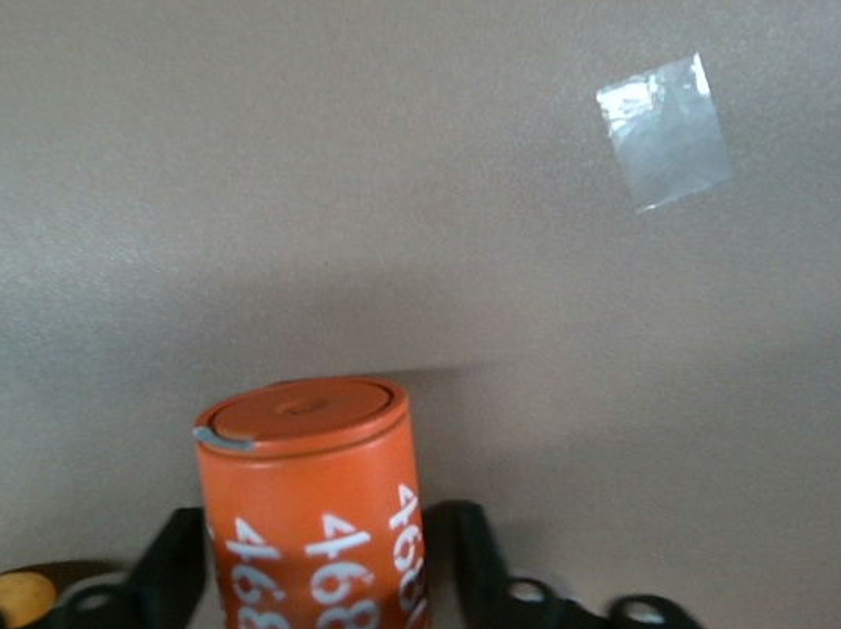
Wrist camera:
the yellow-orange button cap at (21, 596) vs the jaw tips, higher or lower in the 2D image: Lower.
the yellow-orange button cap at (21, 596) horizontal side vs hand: Left.
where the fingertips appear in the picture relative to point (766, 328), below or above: Below.
